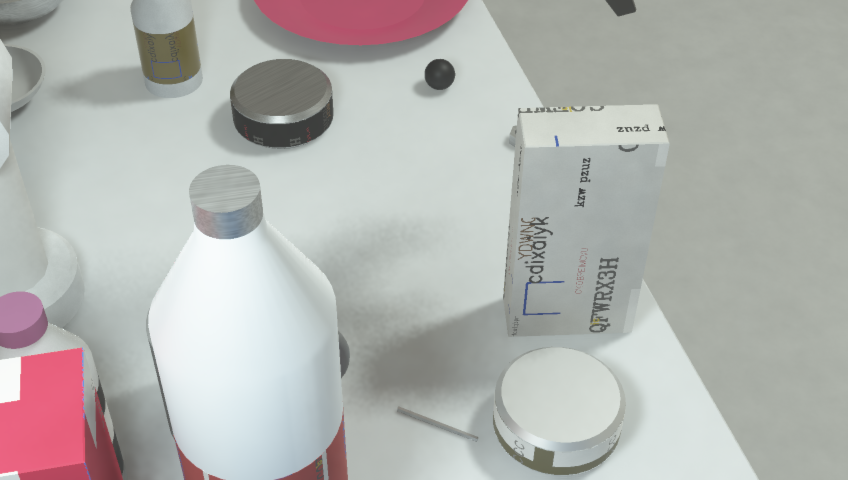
Between pixel (374, 8) and the bottle at (248, 345), the one that comes first in depth is the bottle at (248, 345).
The distance between the lens and the box at (581, 217) is 0.778 m.
Measured from the camera, pixel (332, 333) is 0.563 m away.
Along the camera's viewing axis, the can at (282, 103) is 0.989 m out.
